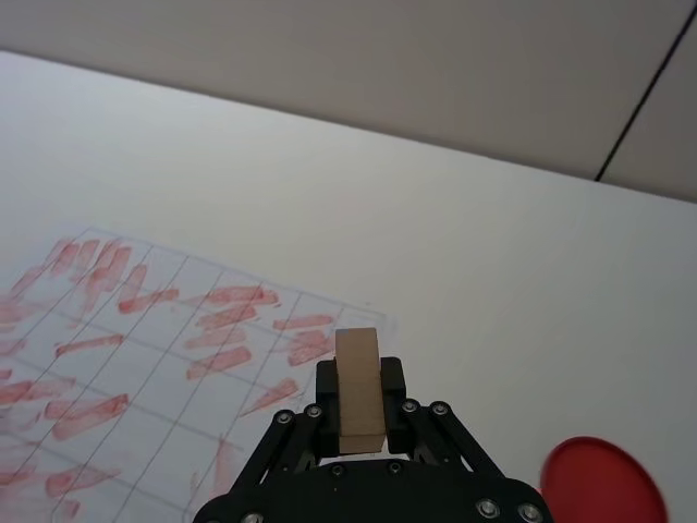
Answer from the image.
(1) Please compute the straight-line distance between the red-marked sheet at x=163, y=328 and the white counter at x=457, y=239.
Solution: 23.8 cm
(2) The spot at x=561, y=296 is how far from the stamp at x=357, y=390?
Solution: 22.5 cm
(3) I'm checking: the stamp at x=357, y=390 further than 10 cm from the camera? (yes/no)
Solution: yes
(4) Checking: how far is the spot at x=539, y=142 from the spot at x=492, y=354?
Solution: 21.7 cm
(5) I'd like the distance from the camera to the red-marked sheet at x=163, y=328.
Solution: 30.9 cm
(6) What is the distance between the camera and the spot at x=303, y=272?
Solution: 33.7 cm
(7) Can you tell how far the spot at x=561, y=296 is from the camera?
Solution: 31.9 cm
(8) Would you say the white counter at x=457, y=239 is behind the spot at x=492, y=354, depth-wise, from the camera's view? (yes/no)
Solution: yes
